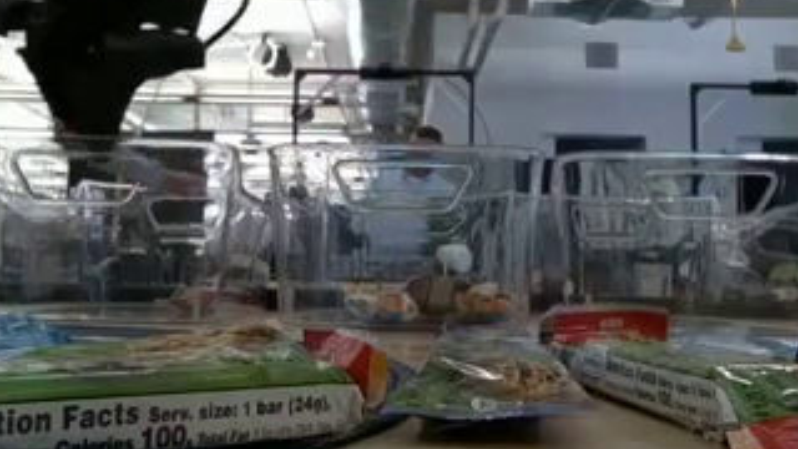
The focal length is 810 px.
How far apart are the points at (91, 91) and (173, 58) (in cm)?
7.1
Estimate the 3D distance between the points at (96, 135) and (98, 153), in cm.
1.5
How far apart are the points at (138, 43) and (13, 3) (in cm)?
14.5
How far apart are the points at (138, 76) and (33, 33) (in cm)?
12.4
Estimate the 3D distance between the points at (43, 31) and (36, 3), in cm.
2.2
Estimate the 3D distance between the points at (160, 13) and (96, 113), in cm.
8.2
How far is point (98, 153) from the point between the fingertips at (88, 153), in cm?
1.7
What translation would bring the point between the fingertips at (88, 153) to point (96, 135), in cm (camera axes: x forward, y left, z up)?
-2.2, -1.3, 1.1
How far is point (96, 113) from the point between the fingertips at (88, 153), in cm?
4.5
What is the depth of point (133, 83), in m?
0.544
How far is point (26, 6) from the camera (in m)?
0.561
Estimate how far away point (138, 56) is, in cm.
47.0
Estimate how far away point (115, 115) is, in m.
0.549
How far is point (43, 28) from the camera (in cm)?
54.0
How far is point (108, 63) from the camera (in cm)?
48.2
